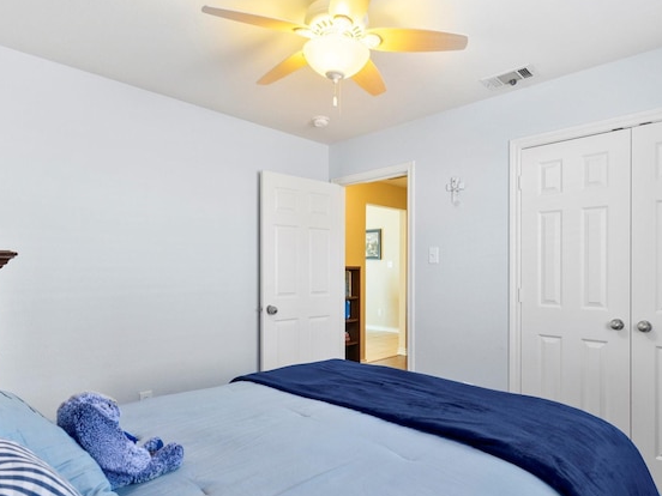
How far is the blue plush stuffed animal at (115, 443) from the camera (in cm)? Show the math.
Edges: (62, 402), (168, 473)
Physical span ≈ 31.3 cm
Span in the image = √((168 − 62)² + (473 − 402)²) = 128 px
Focal length ≈ 440 px
Depth = focal length × physical span ÷ span in the image = 440 × 31.3 ÷ 128 = 107.6 cm
